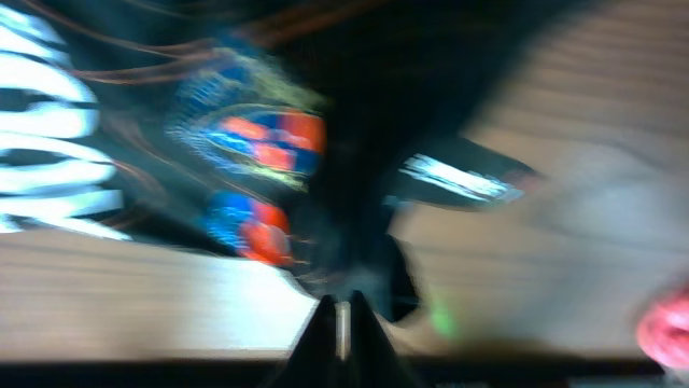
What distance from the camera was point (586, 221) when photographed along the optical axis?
184 millimetres

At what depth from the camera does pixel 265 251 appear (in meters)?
0.168

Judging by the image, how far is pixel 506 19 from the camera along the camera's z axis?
0.114 metres

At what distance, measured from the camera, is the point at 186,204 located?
0.154 metres

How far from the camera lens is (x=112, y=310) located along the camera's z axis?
208 millimetres

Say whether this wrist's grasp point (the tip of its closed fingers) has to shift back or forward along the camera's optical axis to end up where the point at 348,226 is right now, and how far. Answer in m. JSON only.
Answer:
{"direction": "forward", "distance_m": 0.062}

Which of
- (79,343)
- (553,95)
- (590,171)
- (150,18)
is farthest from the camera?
(79,343)

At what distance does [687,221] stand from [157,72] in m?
0.267

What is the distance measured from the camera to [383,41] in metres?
0.116

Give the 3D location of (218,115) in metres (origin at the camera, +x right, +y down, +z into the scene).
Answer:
(-0.045, -0.028, 0.126)

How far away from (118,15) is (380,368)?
0.122 meters

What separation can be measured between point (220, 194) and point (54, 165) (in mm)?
63

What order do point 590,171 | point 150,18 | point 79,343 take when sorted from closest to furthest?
point 150,18 < point 590,171 < point 79,343

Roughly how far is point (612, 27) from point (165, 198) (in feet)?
0.595

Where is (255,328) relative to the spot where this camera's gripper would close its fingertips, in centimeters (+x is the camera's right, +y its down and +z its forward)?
(-5.7, 5.6, 13.8)

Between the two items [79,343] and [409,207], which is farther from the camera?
[79,343]

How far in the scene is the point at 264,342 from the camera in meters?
0.247

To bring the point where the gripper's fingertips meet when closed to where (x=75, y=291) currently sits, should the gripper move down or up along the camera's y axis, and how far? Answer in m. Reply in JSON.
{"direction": "down", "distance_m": 0.021}

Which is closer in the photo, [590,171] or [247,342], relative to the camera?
[590,171]

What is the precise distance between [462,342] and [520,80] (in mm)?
212

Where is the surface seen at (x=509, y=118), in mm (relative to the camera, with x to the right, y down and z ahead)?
(67, -30, 139)

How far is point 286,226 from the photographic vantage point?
0.160m

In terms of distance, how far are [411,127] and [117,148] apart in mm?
114

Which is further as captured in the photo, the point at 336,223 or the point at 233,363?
the point at 233,363

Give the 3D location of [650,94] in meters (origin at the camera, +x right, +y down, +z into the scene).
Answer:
(0.121, -0.038, 0.136)

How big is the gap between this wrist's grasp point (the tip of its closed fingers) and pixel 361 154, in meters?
0.068

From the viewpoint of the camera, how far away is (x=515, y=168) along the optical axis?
15.6 centimetres
